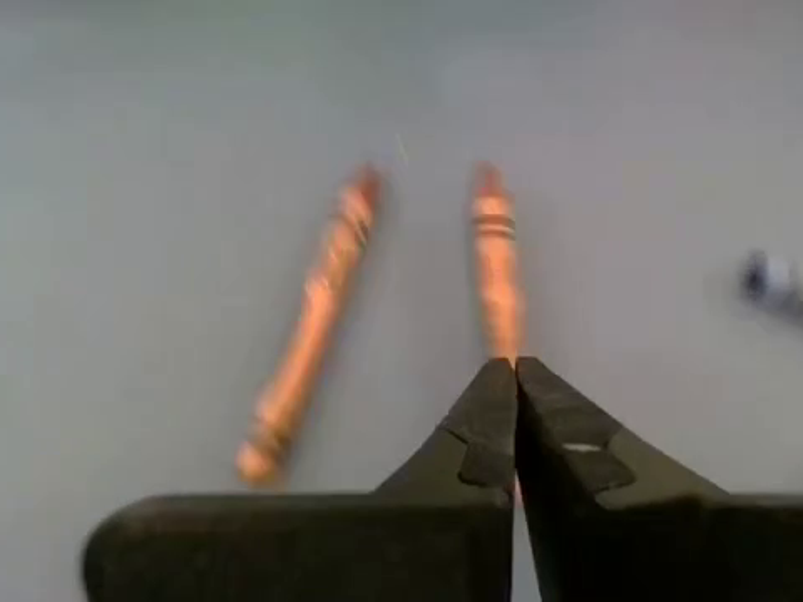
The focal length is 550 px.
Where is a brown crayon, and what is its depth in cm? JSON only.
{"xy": [285, 393], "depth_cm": 13.6}
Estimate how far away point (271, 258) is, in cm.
15.3
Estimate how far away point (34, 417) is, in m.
0.136
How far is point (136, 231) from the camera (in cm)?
15.5
